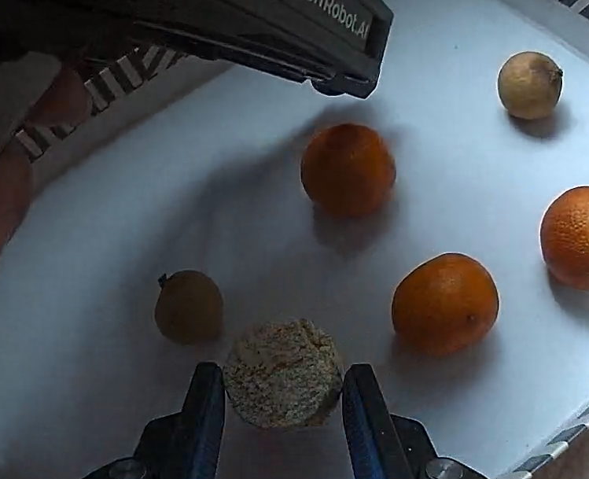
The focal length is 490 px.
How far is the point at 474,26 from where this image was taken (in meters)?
0.210

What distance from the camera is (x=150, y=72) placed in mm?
216

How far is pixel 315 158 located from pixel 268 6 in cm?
9.8

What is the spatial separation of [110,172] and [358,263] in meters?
0.131

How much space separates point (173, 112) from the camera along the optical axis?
230mm

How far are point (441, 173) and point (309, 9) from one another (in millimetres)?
115

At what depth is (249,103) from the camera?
0.220 meters

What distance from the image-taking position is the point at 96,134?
8.83 inches

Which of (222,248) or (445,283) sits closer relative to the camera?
(445,283)

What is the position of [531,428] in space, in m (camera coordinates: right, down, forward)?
(0.070, 0.055, 0.123)

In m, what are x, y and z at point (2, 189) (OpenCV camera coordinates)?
(-0.056, -0.010, 0.081)

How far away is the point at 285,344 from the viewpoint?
121 mm

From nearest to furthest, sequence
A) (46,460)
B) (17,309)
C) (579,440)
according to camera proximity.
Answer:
1. (579,440)
2. (46,460)
3. (17,309)

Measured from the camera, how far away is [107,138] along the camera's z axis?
0.229m

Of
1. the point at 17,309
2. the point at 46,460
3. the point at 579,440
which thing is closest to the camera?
the point at 579,440

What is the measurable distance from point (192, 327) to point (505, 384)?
0.099m

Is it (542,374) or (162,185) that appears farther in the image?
(162,185)

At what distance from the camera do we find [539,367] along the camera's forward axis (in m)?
0.131

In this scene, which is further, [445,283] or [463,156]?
[463,156]

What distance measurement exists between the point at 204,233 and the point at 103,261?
4.8 centimetres

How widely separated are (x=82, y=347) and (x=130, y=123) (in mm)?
115

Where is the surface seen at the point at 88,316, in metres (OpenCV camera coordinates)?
(-0.084, 0.031, 0.184)

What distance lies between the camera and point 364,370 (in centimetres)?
11.6
